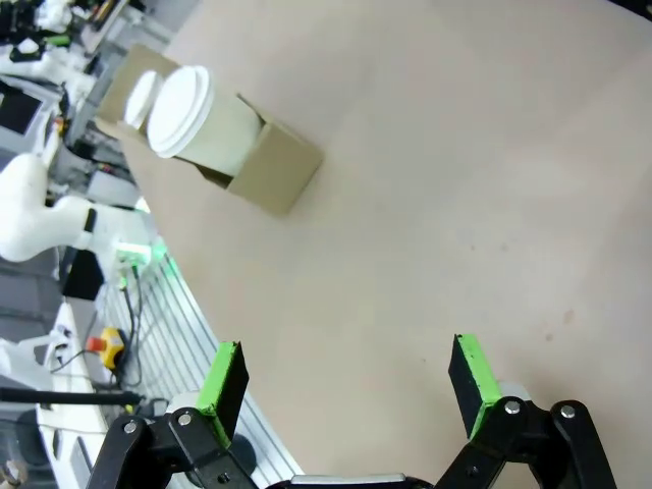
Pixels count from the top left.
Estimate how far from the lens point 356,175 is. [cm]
37.6
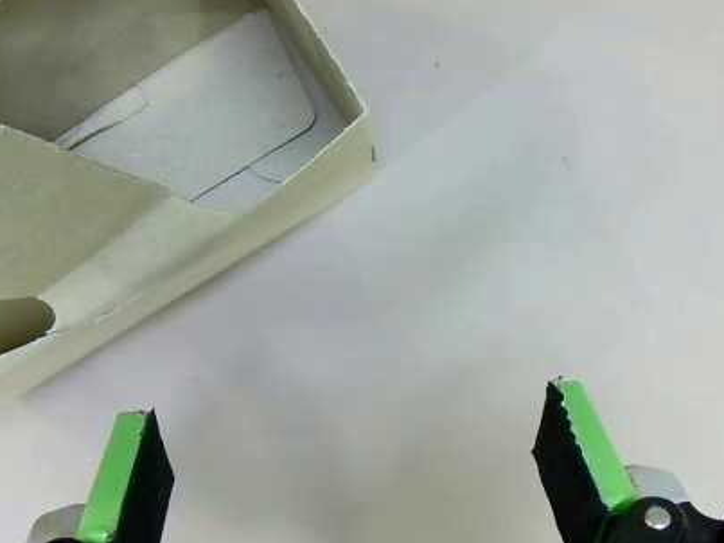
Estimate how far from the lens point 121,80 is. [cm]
23.2
